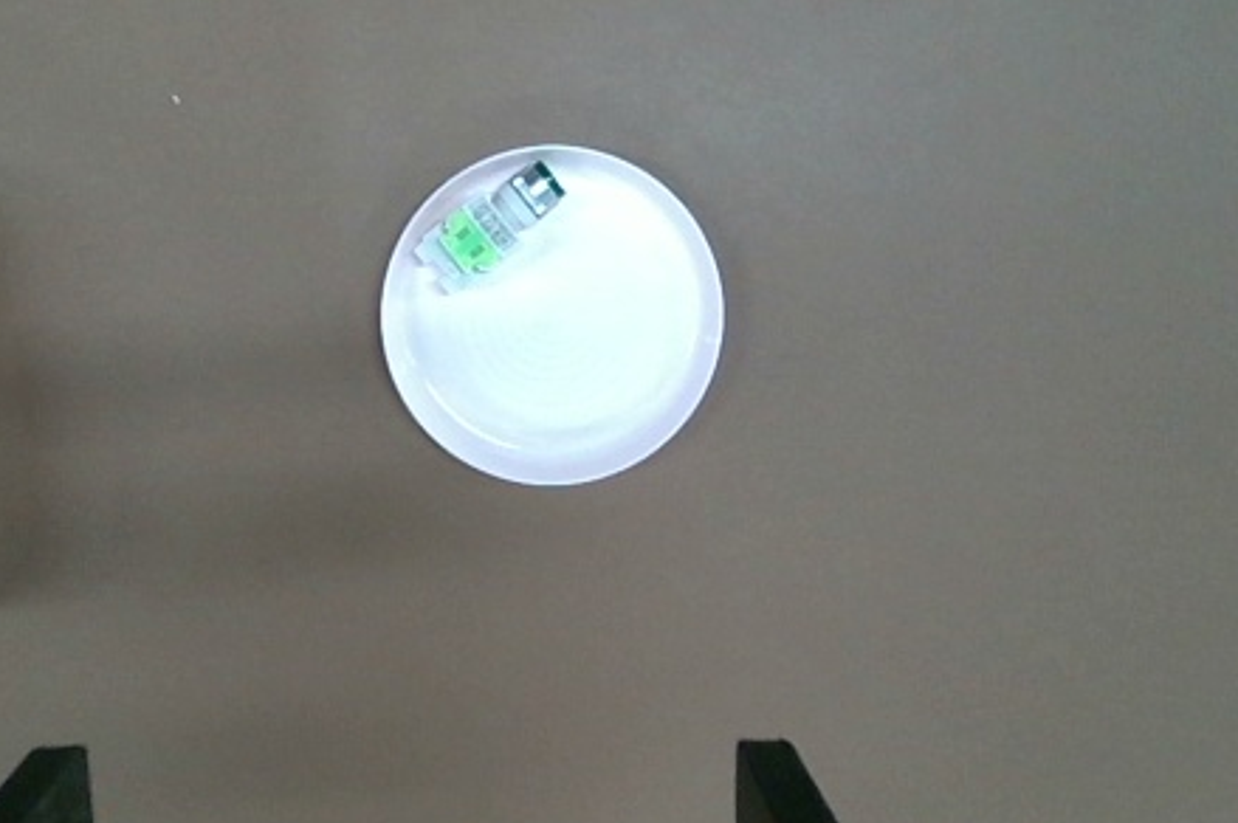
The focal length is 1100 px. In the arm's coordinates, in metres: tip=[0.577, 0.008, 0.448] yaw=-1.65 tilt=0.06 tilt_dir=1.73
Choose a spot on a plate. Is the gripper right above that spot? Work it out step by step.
Plate: at (556, 370)
Spot straight below the gripper: (507, 364)
Gap right in the picture ≈ 0.027 m
Gap up in the picture ≈ -0.004 m
Picture right, in the arm's axes = (cos(yaw), sin(yaw)) = (cos(-1.65), sin(-1.65)) = (-0.079, -0.997)
Picture up, in the arm's axes = (-sin(yaw), cos(yaw)) = (0.997, -0.079)
Move = gap right · picture right + gap up · picture up = 0.027 · (-0.079, -0.997) + (-0.004) · (0.997, -0.079) = (-0.006, -0.027) m
Target = tip + move = (0.577, 0.008) + (-0.006, -0.027) = (0.571, -0.019) m
Length of the move = √((-0.006)² + (-0.027)²) = 0.028 m
Lined up (within 0.02 m)? 0.028 ≥ 0.02, so no
